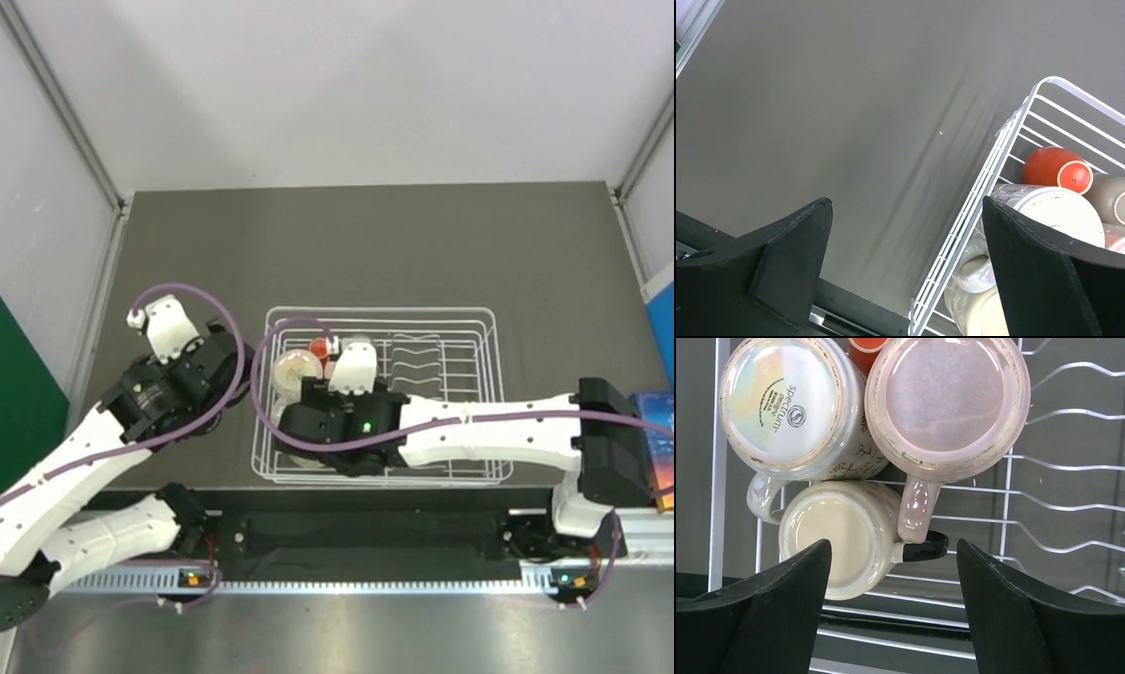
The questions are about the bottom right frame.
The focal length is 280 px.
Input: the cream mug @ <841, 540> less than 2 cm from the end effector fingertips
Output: No
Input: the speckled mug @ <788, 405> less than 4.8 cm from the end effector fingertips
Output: No
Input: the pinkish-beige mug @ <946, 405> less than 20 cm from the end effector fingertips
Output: Yes
